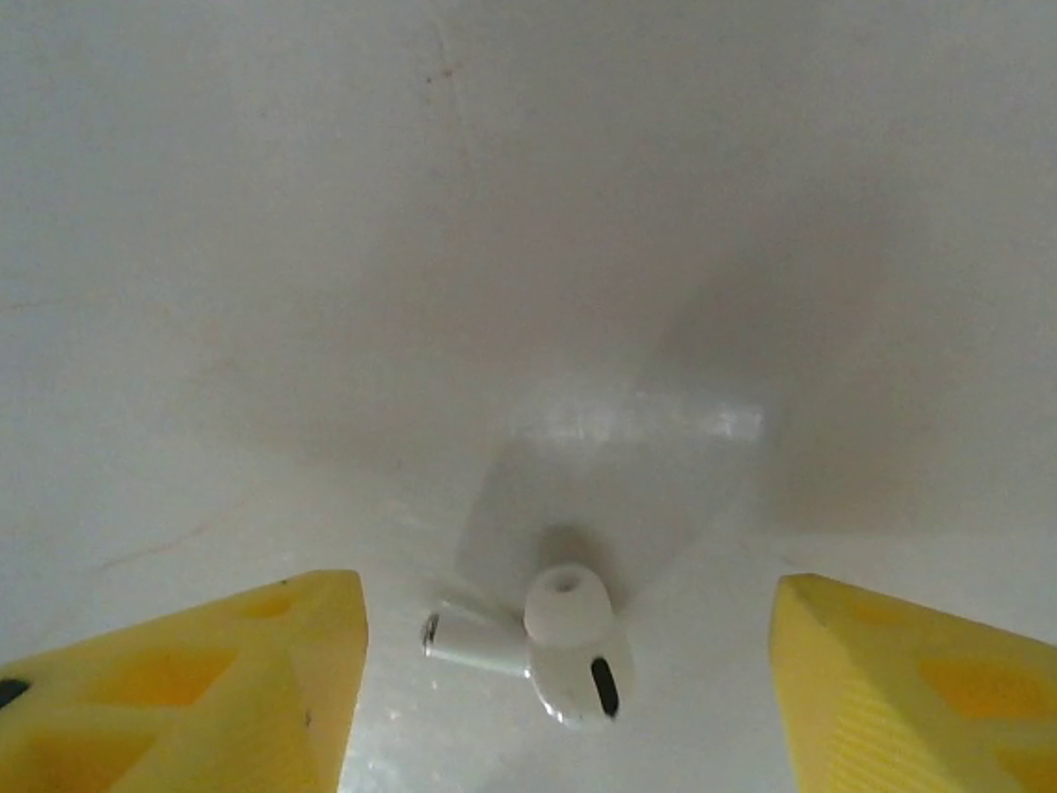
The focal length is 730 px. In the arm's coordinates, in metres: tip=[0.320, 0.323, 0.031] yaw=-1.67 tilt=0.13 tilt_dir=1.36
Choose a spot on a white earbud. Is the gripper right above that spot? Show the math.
White earbud: pixel (572, 648)
Where the gripper would land: (580, 539)
Gap right in the image ≈ 0.000 m
Gap up in the image ≈ -0.013 m
Image right, in the arm's axes = (cos(yaw), sin(yaw)) = (cos(-1.67), sin(-1.67)) = (-0.099, -0.995)
Image up, in the arm's axes = (-sin(yaw), cos(yaw)) = (0.995, -0.099)
Move = gap right · image right + gap up · image up = 0.000 · (-0.099, -0.995) + (-0.013) · (0.995, -0.099) = (-0.013, 0.001) m
Goal = tip + move = (0.320, 0.323) + (-0.013, 0.001) = (0.307, 0.324) m
Length of the move = √((-0.013)² + 0.001²) = 0.013 m
Lined up (within 0.02 m)? 0.013 < 0.02, so yes
